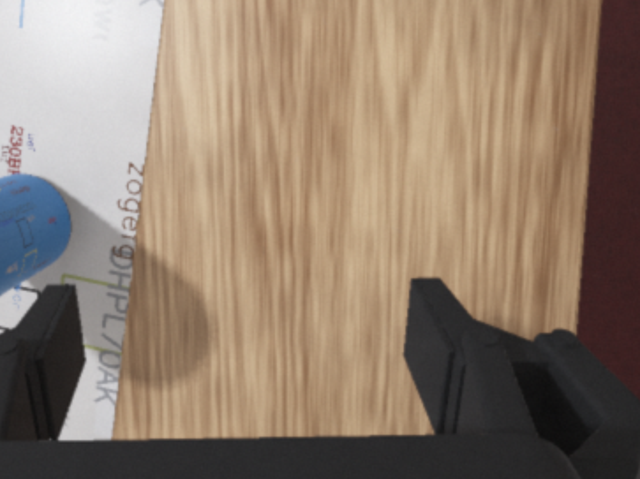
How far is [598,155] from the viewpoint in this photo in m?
1.038

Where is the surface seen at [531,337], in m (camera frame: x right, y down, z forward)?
(0.099, 0.045, 0.310)

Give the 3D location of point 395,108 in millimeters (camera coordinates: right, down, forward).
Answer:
(35, -63, 283)

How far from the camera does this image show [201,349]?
0.320 m

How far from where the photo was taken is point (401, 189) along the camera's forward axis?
29.3 cm

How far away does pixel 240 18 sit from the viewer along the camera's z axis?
0.274 m

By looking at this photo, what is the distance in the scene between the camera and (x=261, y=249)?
0.304m

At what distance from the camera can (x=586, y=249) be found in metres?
1.080

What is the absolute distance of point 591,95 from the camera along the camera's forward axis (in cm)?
27.9

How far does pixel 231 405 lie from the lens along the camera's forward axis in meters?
0.328

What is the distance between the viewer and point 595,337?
3.675 ft
